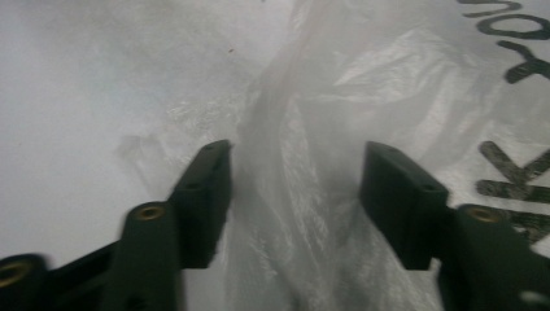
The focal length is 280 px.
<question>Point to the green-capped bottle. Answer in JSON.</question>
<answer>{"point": null}</answer>
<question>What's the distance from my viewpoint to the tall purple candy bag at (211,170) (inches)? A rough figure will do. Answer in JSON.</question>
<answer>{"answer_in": null}</answer>
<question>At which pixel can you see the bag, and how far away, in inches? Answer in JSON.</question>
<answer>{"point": [292, 130], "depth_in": 5}</answer>
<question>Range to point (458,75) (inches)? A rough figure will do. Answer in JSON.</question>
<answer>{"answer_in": 5}</answer>
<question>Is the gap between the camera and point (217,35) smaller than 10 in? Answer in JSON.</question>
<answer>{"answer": true}</answer>
